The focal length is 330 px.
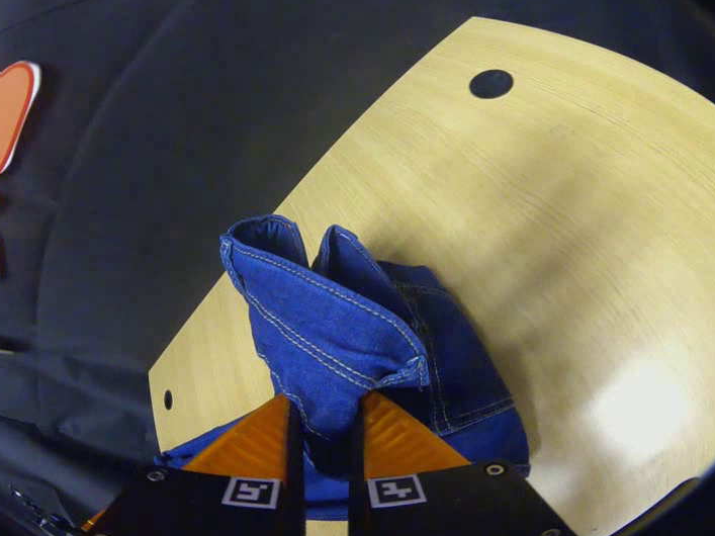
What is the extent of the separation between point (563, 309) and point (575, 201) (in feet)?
0.319

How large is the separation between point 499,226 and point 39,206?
49.2 cm

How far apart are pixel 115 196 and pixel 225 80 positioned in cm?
20.4

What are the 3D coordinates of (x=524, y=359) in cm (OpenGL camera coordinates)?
(12.1, -7.4, -20.4)

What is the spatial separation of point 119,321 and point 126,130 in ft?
1.295

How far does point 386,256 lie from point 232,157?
23.4 cm

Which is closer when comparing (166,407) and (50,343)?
(50,343)

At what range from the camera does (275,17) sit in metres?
0.237

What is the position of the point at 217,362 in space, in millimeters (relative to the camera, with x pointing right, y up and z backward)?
(-216, -173, -460)

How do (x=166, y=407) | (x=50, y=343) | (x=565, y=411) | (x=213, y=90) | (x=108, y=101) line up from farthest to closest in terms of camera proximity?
(x=166, y=407) > (x=50, y=343) > (x=213, y=90) > (x=108, y=101) > (x=565, y=411)

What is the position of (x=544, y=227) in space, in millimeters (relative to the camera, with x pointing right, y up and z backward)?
(150, 35, -228)

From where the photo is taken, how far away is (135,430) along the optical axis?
652 millimetres

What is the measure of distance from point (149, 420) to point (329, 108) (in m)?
0.951

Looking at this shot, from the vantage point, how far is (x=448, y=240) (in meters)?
0.282

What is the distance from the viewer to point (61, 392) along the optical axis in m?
0.474

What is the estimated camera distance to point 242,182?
15.75 inches

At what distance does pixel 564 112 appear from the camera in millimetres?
231

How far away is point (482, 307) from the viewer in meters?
0.240

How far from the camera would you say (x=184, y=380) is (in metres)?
0.519

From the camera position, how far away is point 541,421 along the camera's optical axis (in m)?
0.176

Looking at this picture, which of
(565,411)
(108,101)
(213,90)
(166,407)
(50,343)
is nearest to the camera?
(565,411)

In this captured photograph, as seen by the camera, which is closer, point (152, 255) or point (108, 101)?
point (108, 101)
